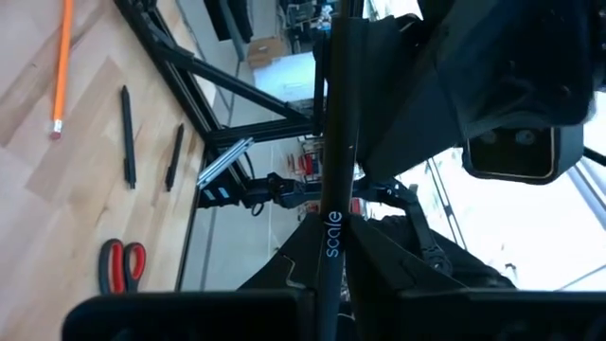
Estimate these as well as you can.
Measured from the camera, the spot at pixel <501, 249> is 322 cm away.
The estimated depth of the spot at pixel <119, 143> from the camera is 40 cm.
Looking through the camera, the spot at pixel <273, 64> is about 444 cm away.
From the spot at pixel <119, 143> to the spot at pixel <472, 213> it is 377 cm.
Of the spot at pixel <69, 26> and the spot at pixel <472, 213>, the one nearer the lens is the spot at pixel <69, 26>.
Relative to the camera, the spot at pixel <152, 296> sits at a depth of 3 cm.
